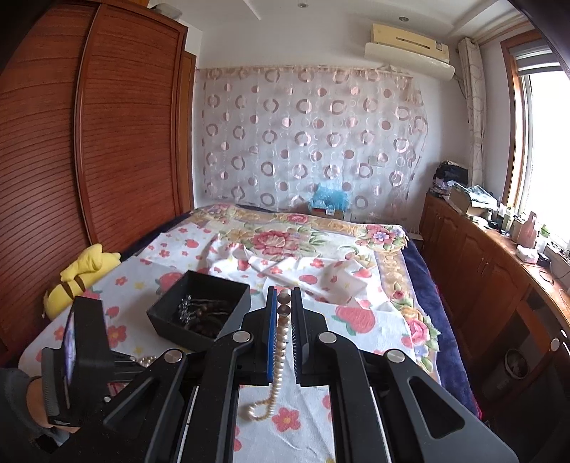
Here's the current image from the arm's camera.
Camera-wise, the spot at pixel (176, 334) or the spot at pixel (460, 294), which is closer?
the spot at pixel (176, 334)
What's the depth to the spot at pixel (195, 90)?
about 1834 millimetres
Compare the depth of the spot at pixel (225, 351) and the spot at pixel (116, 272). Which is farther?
the spot at pixel (116, 272)
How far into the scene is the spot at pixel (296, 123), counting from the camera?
about 1844 millimetres
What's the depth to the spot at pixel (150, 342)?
about 284 millimetres
